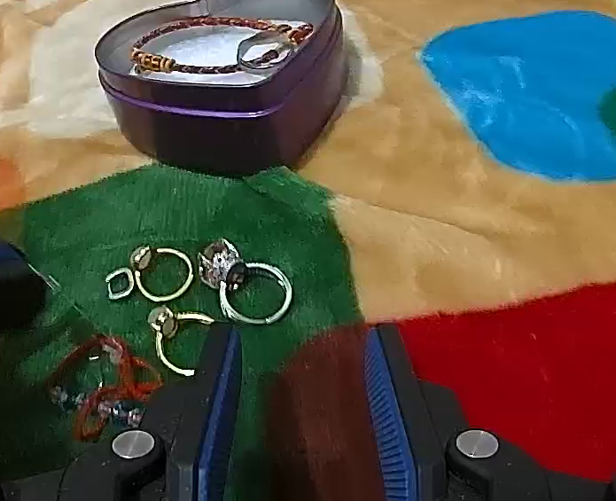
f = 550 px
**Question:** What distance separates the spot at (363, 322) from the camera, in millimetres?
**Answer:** 144

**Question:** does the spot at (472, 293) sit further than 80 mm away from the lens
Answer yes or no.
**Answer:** yes

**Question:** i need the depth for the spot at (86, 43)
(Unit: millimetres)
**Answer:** 268

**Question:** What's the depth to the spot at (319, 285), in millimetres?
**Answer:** 154

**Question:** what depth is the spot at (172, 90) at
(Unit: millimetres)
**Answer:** 170

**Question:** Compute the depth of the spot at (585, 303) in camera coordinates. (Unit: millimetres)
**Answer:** 129

